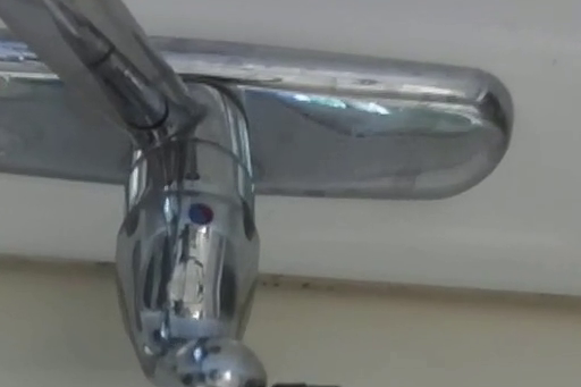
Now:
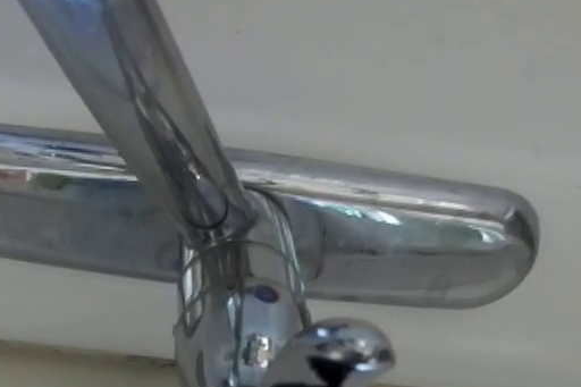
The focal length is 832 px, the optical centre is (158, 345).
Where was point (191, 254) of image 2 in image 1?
[138, 155]
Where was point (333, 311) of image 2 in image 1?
[294, 209]
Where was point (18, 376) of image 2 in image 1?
out of view
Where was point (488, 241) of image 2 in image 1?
[457, 125]
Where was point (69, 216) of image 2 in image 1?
[19, 120]
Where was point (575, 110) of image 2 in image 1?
out of view
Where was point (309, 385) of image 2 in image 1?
on the gripper
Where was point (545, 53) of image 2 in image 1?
out of view
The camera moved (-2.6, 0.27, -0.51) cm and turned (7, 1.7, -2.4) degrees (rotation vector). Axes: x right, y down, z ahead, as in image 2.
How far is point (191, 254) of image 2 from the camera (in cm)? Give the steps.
Match in image 1: (138, 155)
Lens distortion: small
With the camera's turn undone = (138, 155) rotated by (-7, -1.7, 2.4) degrees = (120, 258)
Disparity in x = 120 − 191 = -71 px
Pixels from centre = 120 − 158 = -38 px
Depth = (focal length × move right − pixels from centre × move ahead) / disparity = (832 × (-2.6) − (-38) × (-0.51)) / (-71) = (-2163.2 − 19.38) / (-71) = -2182.58 / (-71) = 30.7 cm
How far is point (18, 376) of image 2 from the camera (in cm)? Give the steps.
Match in image 1: out of view, so can't triangulate
Depth by eye ≈ 39.9 cm
